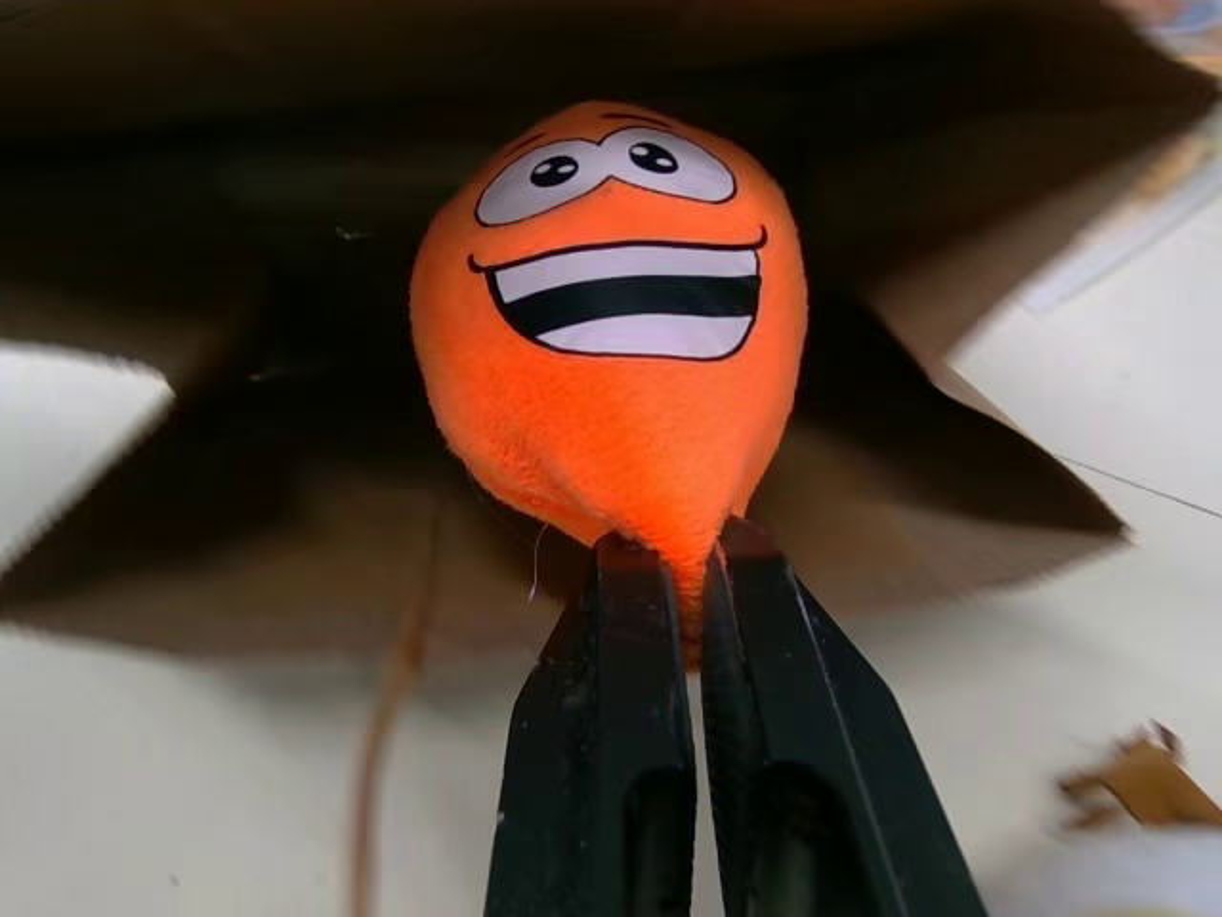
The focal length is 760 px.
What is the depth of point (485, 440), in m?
0.111
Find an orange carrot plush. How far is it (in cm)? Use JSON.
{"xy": [608, 287], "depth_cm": 10.6}
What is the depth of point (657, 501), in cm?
9.1
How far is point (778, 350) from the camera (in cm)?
11.3
